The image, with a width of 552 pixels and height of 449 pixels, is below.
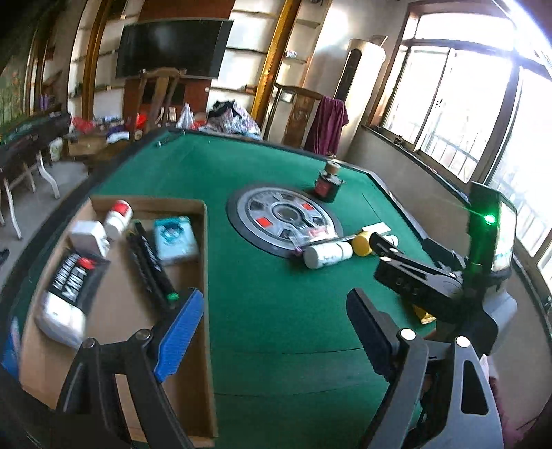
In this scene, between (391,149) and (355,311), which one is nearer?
(355,311)

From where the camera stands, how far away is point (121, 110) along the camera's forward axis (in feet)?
5.542

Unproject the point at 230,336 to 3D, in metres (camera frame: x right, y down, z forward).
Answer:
(-0.047, 0.110, 0.202)

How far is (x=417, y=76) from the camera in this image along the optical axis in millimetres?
1202

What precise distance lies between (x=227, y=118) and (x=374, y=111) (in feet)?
4.640

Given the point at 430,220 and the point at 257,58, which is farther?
the point at 257,58

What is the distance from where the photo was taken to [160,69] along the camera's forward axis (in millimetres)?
675

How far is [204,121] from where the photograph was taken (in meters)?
1.787

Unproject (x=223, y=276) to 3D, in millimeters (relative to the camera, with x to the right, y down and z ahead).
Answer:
(-66, 55, 261)

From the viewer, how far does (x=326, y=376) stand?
18.9 centimetres

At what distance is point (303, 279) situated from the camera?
0.292 meters

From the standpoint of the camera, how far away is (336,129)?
119.6cm

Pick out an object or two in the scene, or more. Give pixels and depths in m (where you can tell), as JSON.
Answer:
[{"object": "black snack packet", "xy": [69, 276]}, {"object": "small white box", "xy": [86, 235]}, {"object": "cardboard box", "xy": [203, 241], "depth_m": 0.248}, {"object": "teal tissue pack", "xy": [174, 238], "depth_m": 0.251}]

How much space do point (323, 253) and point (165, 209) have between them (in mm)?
243

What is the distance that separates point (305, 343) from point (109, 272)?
251 millimetres

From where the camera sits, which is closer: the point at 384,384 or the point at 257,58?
the point at 384,384

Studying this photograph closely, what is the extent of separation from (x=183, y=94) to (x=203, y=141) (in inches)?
69.14

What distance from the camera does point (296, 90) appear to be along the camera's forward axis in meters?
1.122
